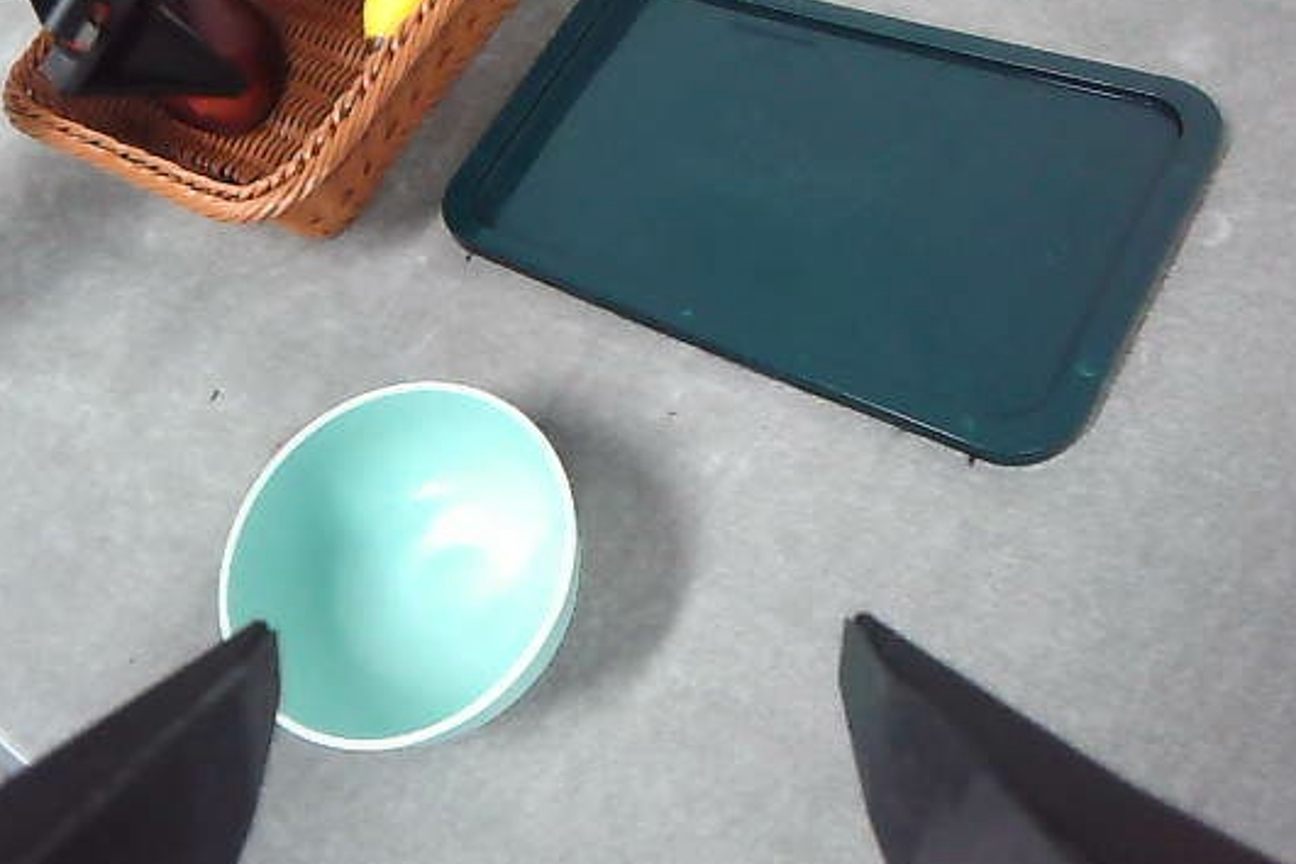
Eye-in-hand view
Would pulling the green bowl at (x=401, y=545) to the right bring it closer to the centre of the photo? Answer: Yes.
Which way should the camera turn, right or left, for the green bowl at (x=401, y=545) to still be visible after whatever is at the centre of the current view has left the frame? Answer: Left.
